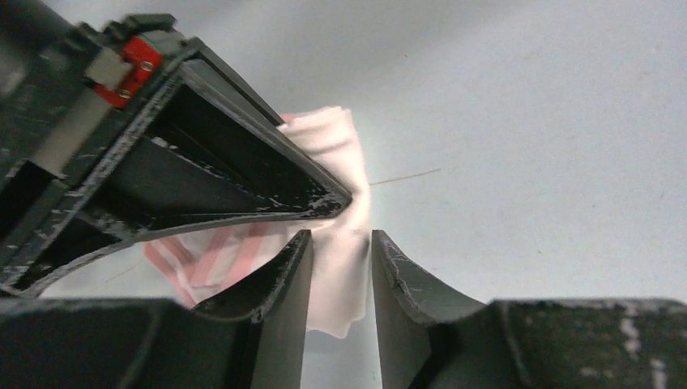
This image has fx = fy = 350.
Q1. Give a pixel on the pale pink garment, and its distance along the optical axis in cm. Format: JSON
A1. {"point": [332, 141], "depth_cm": 15.5}

